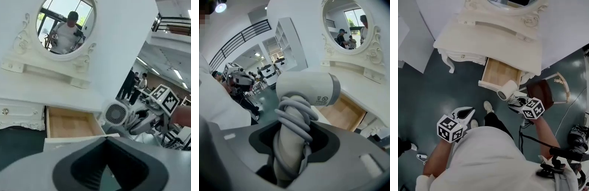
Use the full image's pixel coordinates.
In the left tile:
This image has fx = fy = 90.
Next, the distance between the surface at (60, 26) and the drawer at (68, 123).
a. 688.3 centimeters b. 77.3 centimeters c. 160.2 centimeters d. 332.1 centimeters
b.
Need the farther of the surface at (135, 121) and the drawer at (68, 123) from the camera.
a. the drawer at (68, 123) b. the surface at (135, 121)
a.
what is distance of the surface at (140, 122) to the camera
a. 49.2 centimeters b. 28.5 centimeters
b.
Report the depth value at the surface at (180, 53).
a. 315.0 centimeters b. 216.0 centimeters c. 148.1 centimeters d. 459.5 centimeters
b.
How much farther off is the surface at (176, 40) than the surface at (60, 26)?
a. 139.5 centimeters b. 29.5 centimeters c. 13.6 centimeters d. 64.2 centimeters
a.
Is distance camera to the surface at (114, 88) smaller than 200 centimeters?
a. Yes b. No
a.
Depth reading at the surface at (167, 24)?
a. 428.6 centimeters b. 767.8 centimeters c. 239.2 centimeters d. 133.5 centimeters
c.
